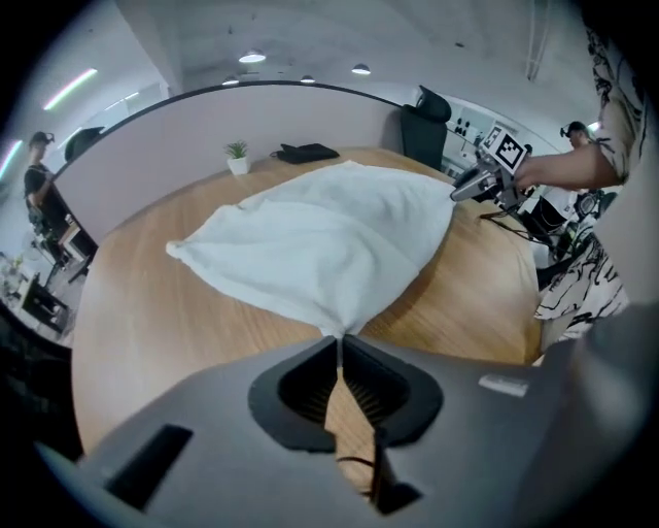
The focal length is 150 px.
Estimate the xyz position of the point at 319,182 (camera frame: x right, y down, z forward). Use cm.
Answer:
(-3.2, -16.5, 30.3)

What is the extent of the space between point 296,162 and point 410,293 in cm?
45.4

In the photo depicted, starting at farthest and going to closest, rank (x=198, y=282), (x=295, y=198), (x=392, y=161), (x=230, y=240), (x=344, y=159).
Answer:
(x=392, y=161)
(x=344, y=159)
(x=295, y=198)
(x=230, y=240)
(x=198, y=282)

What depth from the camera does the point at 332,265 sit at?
0.524 ft

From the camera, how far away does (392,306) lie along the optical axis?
156mm

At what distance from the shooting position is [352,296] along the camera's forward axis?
0.484 feet

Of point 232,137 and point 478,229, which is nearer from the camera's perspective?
point 478,229

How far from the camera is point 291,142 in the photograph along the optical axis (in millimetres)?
454

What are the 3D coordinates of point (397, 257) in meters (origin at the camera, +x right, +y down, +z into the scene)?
(0.077, -0.005, 0.182)

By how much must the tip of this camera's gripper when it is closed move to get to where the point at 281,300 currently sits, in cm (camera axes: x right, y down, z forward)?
(-6.1, -1.4, 3.8)

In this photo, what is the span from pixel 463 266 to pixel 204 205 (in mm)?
486

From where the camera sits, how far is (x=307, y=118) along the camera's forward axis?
1.378 ft

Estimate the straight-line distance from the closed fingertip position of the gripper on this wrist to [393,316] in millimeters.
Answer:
66

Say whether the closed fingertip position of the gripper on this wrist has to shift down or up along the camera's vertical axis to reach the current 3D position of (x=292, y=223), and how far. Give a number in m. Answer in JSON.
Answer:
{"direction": "up", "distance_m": 0.105}

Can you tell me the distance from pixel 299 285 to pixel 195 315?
0.120m

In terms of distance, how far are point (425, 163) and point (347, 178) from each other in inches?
33.50

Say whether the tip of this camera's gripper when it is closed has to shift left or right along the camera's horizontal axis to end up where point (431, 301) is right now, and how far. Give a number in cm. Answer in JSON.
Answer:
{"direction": "right", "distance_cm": 10.5}

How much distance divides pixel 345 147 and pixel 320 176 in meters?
0.421

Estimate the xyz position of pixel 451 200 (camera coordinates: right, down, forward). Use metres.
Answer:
(0.264, -0.138, 0.292)

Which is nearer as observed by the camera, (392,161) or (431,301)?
(431,301)

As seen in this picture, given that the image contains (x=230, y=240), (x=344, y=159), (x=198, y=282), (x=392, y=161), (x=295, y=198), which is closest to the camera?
(x=198, y=282)

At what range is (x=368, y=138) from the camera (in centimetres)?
64.6

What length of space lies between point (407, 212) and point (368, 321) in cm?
19.9

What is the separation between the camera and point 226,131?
30.4 cm

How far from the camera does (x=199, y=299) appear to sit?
139 mm

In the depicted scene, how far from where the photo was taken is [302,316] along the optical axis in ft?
0.468

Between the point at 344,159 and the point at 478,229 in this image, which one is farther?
the point at 344,159
